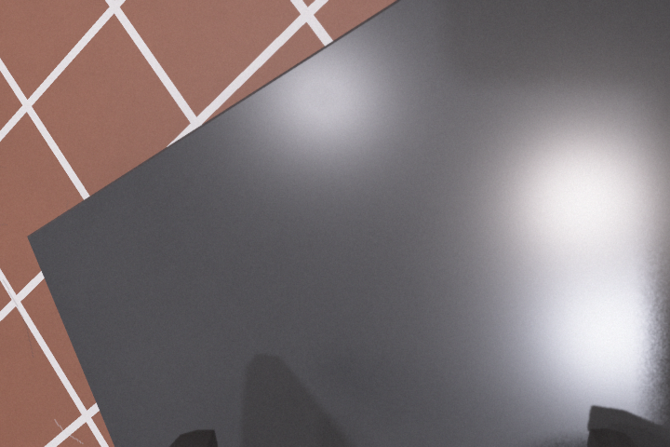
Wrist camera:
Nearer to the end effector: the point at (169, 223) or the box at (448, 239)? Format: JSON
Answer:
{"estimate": "box"}
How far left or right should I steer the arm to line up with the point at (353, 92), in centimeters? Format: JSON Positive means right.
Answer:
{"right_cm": -1}
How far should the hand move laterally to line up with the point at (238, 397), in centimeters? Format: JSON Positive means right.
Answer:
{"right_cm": -3}
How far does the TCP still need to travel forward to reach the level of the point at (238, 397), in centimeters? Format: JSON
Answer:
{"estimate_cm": 2}
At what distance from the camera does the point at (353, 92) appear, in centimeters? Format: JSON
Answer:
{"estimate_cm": 13}
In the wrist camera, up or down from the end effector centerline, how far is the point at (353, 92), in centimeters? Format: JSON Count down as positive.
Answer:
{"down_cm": -4}
